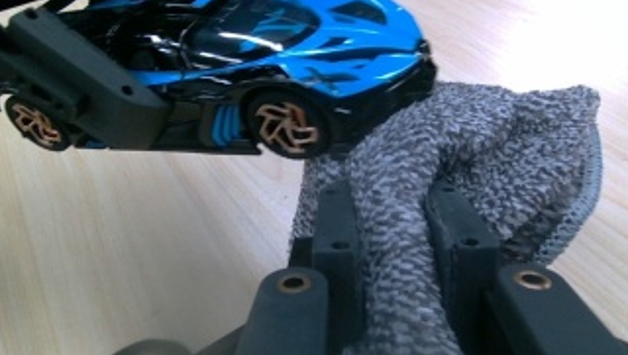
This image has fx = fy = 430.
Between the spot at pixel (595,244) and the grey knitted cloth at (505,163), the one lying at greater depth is the spot at pixel (595,244).
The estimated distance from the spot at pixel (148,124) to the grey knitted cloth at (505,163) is 9.4 cm.
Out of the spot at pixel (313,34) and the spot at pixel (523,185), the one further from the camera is the spot at pixel (313,34).
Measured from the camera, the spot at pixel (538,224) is 9.7 cm away.
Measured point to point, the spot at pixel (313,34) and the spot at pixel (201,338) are 14.1 cm apart.
